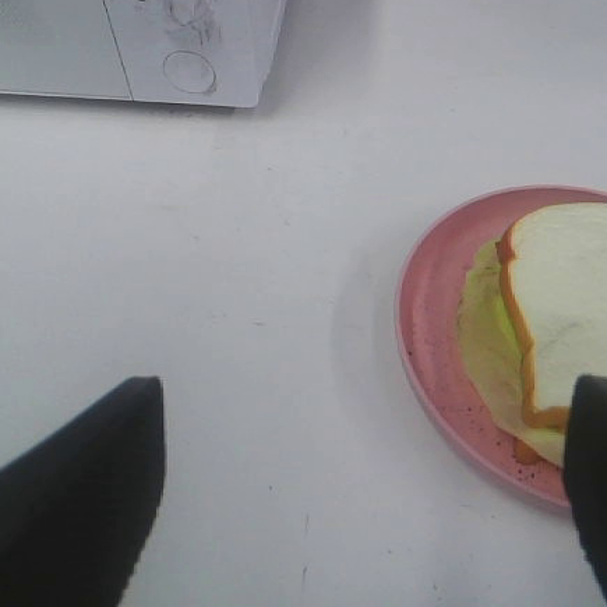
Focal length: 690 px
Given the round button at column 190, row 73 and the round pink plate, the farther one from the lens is the round button.
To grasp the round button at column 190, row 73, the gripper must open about 0.036 meters.
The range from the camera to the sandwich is 0.371 meters.
